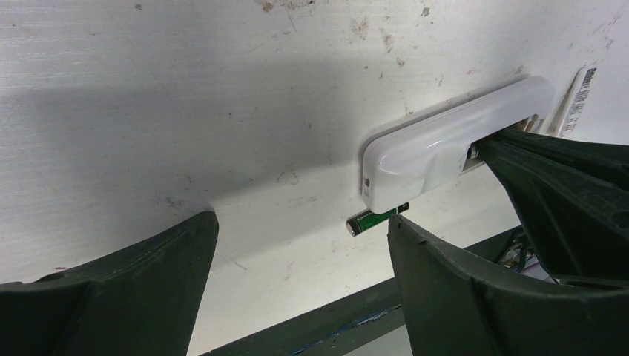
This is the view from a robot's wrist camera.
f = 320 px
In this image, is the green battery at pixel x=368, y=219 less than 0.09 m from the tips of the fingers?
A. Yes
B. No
A

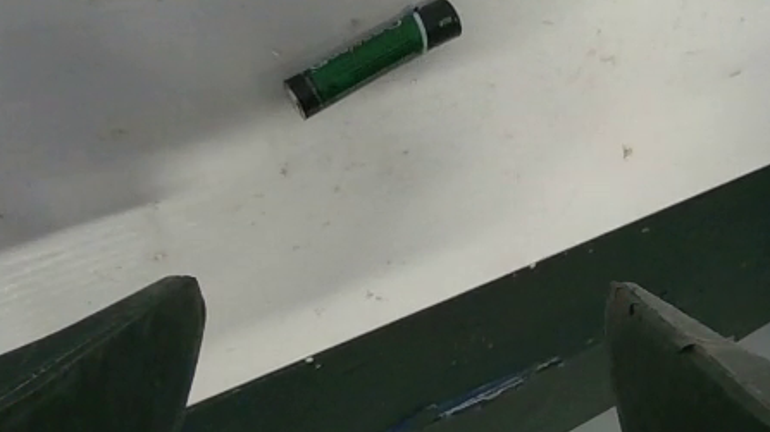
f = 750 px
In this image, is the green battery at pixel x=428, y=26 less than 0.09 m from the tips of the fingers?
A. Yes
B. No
A

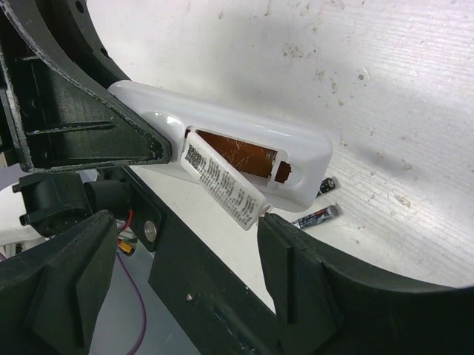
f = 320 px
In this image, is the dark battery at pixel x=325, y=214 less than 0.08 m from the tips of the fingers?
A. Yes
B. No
B

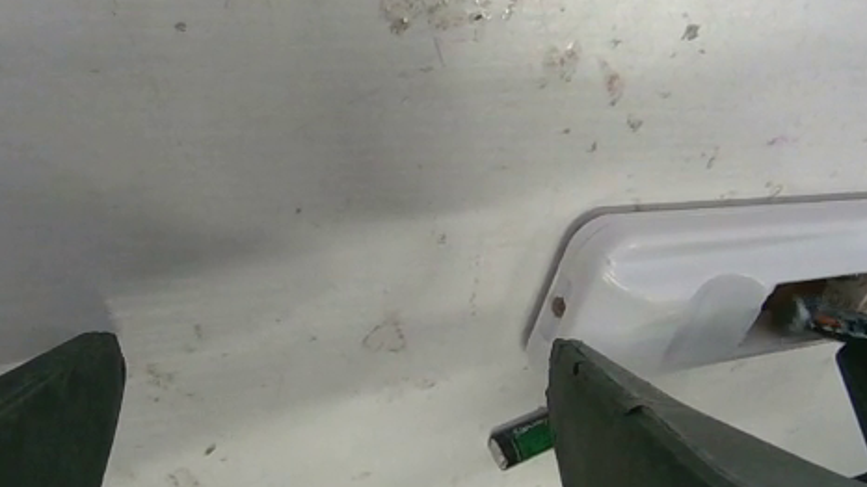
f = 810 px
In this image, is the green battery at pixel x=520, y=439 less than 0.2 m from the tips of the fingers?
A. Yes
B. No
A

